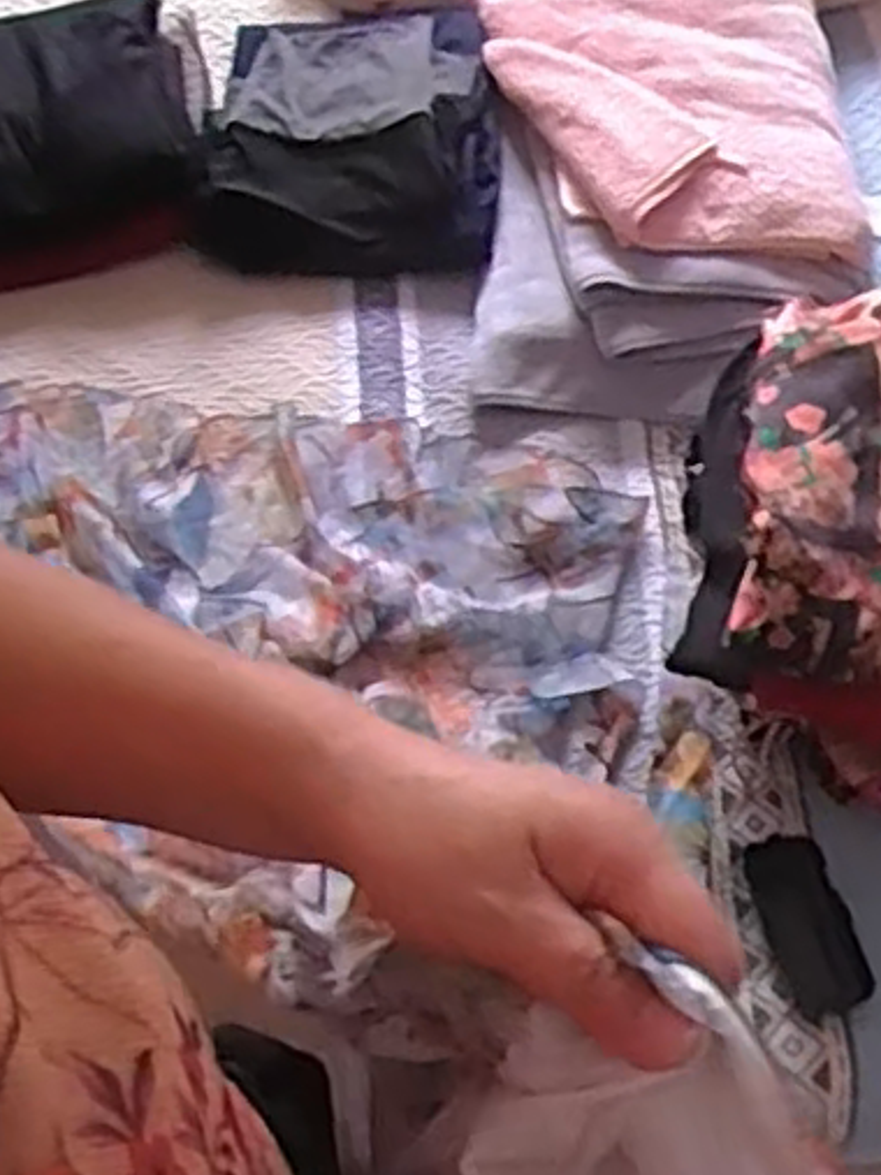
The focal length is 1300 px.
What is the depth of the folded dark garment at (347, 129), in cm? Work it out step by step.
Edge pixels: (206, 144), (498, 144)
Physical span ≈ 25.9 cm
Span in the image = 498 − 206 = 292 px
Distance = focal length × physical span / span in the image = 1300 × 25.9 / 292 = 115.3 cm
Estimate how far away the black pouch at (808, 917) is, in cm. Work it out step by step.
Edge pixels: (773, 835), (841, 1018)
Physical span ≈ 12.6 cm
Span in the image = √((841 − 773)² + (1018 − 835)²) = 195 px
Distance = focal length × physical span / span in the image = 1300 × 12.6 / 195 = 84.0 cm
